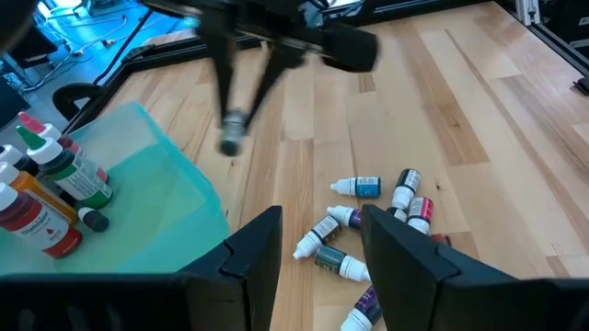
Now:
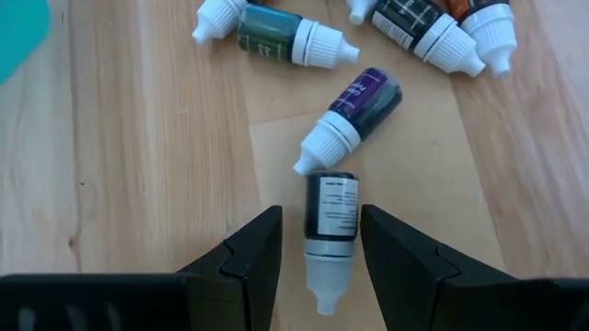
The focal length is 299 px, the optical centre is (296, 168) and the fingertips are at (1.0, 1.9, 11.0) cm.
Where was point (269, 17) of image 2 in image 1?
[330, 252]
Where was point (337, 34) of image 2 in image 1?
[362, 265]
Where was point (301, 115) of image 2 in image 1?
[341, 305]
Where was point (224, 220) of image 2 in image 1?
out of view
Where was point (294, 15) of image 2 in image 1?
[343, 252]
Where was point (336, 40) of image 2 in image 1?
[361, 268]
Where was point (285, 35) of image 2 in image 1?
[337, 262]
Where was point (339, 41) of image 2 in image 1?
[363, 269]
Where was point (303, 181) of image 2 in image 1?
out of view
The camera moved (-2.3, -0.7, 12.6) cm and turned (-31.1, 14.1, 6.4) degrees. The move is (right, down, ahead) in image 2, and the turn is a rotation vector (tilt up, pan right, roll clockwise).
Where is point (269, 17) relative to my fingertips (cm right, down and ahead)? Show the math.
Same point in image 1: (330, 252)
Lens distortion: small
Without the rotation = (330, 252) rotated by (31.1, -14.1, -6.4) degrees = (254, 85)
Disparity in y = 85 - 17 = 68 px
Pixels from centre = 85 - 168 = -83 px
Depth = (focal length * move down - pixels from centre * move ahead) / disparity = (299 * (-0.7) - (-83) * 12.6) / 68 = (-209.3 - (-1045.8)) / 68 = 836.5 / 68 = 12.3 cm
Right of the camera = (x - centre x) * depth / focal length = (269 - 296) * 12.3 / 299 = -1.1 cm
Down from the camera = (y - centre y) * depth / focal length = (17 - 168) * 12.3 / 299 = -6.2 cm
Offset = (right, down, depth) - fingertips = (-1.1, -6.2, 12.3) - (1.0, 1.9, 11.0) = (-2.1, -8.1, 1.3) cm
Would closing now pinch that exact spot? no
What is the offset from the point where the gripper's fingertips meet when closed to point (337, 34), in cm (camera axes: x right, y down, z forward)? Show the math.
Same point in image 1: (362, 265)
Lens distortion: small
Without the rotation = (362, 265) rotated by (31.1, -14.1, -6.4) degrees = (286, 94)
Disparity in y = 94 - 34 = 60 px
Pixels from centre = 94 - 168 = -74 px
Depth = (focal length * move down - pixels from centre * move ahead) / disparity = (299 * (-0.7) - (-74) * 12.6) / 60 = (-209.3 - (-932.4)) / 60 = 723.1 / 60 = 12.1 cm
Right of the camera = (x - centre x) * depth / focal length = (337 - 296) * 12.1 / 299 = 1.7 cm
Down from the camera = (y - centre y) * depth / focal length = (34 - 168) * 12.1 / 299 = -5.4 cm
Offset = (right, down, depth) - fingertips = (1.7, -5.4, 12.1) - (1.0, 1.9, 11.0) = (0.7, -7.3, 1.1) cm
Would closing now pinch that exact spot? no
